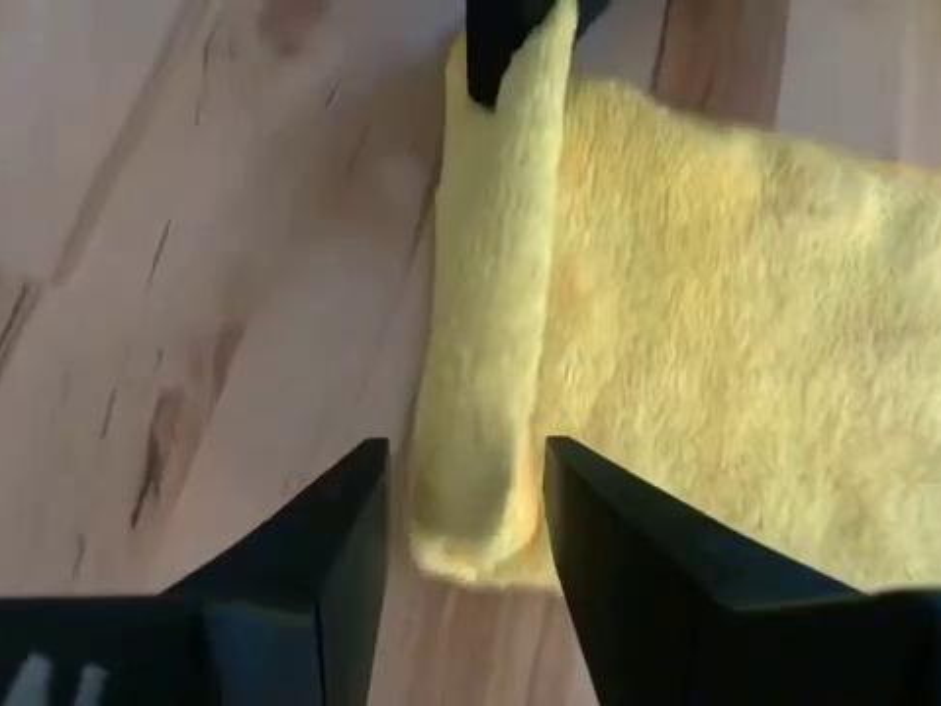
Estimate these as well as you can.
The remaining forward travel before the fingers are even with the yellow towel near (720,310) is 8 centimeters.
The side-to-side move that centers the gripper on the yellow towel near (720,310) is 8 centimeters right.
